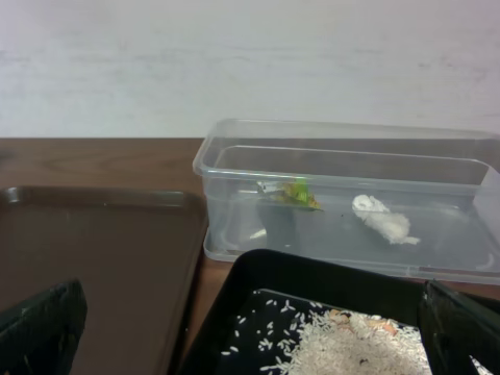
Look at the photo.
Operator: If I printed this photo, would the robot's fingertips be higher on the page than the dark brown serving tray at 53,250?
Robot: no
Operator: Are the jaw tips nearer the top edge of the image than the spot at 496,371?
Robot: yes
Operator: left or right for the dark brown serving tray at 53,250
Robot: left
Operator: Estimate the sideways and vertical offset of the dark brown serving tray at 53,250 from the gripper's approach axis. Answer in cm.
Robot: 20.7 centimetres to the left / 14.0 centimetres down
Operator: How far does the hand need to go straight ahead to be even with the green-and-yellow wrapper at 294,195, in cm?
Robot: 19.7 centimetres
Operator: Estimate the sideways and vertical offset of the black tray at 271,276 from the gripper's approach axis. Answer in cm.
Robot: 2.1 centimetres to the right / 12.9 centimetres down
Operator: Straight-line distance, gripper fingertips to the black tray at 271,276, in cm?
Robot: 21.6 centimetres
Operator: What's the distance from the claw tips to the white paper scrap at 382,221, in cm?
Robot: 24.4 centimetres
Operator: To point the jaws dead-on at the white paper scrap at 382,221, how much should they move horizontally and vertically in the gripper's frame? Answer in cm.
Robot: 12.2 centimetres to the right / 8.5 centimetres down
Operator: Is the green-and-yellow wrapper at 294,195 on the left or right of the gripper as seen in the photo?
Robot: right
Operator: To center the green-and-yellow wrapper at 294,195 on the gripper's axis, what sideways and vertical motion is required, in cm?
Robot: 4.0 centimetres to the right / 6.0 centimetres down
